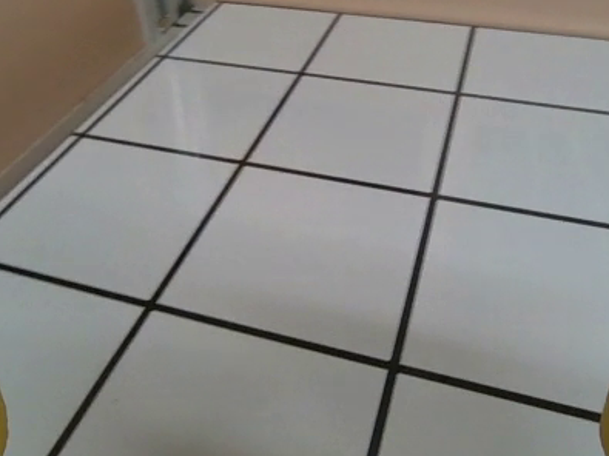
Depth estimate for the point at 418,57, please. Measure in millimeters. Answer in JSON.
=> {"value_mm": 403}
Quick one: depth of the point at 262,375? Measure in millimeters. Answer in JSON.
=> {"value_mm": 226}
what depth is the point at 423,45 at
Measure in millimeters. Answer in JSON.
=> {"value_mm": 416}
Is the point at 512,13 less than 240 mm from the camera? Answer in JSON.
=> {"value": false}
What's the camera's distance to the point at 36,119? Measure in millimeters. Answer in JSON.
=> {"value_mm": 399}
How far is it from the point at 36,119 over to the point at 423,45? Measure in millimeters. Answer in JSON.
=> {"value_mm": 268}
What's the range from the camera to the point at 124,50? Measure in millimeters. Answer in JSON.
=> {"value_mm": 487}
